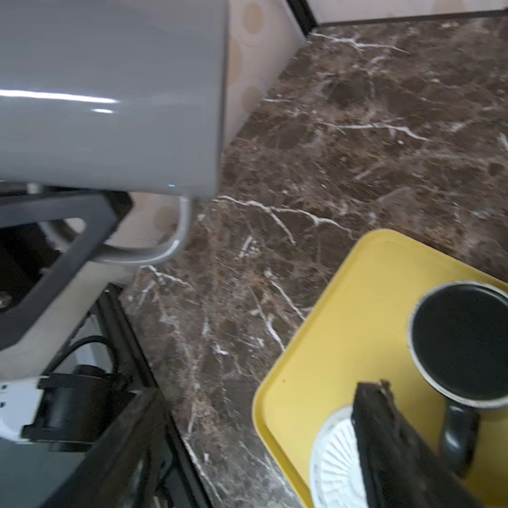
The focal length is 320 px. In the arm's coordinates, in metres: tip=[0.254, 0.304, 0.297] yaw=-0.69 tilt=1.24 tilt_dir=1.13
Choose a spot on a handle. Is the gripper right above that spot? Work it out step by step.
Handle: pixel (462, 418)
Where the gripper would land: (447, 467)
Error right in the picture ~ 0.032 m
Error up in the picture ~ 0.019 m
Picture right, in the arm's axes = (cos(yaw), sin(yaw)) = (cos(-0.69), sin(-0.69)) = (0.771, -0.637)
Picture up, in the arm's axes = (-sin(yaw), cos(yaw)) = (0.637, 0.771)
Move = error right * picture right + error up * picture up = 0.032 * (0.771, -0.637) + 0.019 * (0.637, 0.771) = (0.037, -0.006) m
Target = tip + move = (0.254, 0.304) + (0.037, -0.006) = (0.291, 0.298) m
Distance to move = sqrt(0.037**2 + (-0.006)**2) = 0.037 m
Lined up (within 0.02 m)? 0.037 >= 0.02, so no
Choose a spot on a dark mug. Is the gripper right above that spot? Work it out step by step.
Dark mug: pixel (472, 336)
Where the gripper would land: (447, 467)
Error right in the picture ~ 0.056 m
Error up in the picture ~ 0.062 m
Picture right, in the arm's axes = (cos(yaw), sin(yaw)) = (cos(-0.69), sin(-0.69)) = (0.771, -0.637)
Picture up, in the arm's axes = (-sin(yaw), cos(yaw)) = (0.637, 0.771)
Move = error right * picture right + error up * picture up = 0.056 * (0.771, -0.637) + 0.062 * (0.637, 0.771) = (0.083, 0.012) m
Target = tip + move = (0.254, 0.304) + (0.083, 0.012) = (0.337, 0.316) m
Distance to move = sqrt(0.083**2 + 0.012**2) = 0.084 m
Lined up (within 0.02 m)? 0.084 >= 0.02, so no
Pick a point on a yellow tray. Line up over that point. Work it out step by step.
Yellow tray: pixel (347, 348)
Where the gripper would land: (447, 467)
Error right in the picture ~ -0.065 m
Error up in the picture ~ 0.104 m
Picture right, in the arm's axes = (cos(yaw), sin(yaw)) = (cos(-0.69), sin(-0.69)) = (0.771, -0.637)
Picture up, in the arm's axes = (-sin(yaw), cos(yaw)) = (0.637, 0.771)
Move = error right * picture right + error up * picture up = -0.065 * (0.771, -0.637) + 0.104 * (0.637, 0.771) = (0.016, 0.122) m
Target = tip + move = (0.254, 0.304) + (0.016, 0.122) = (0.270, 0.426) m
Distance to move = sqrt(0.016**2 + 0.122**2) = 0.123 m
Already lined up (within 0.02 m)? 0.123 >= 0.02, so no
